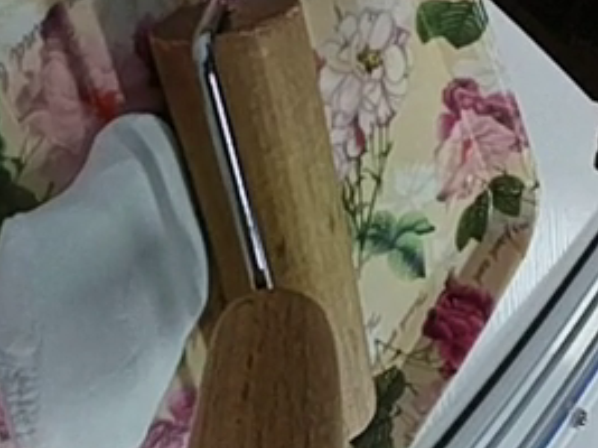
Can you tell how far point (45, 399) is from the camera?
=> 0.138 m
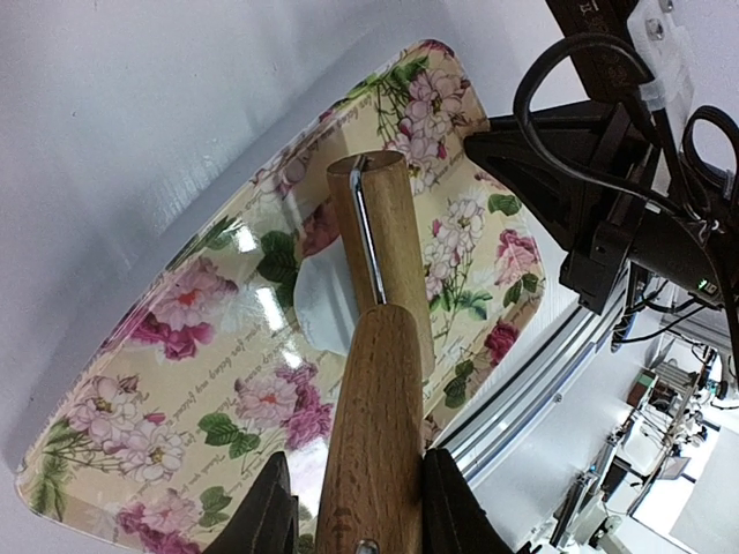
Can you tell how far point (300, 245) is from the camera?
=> 0.169 m
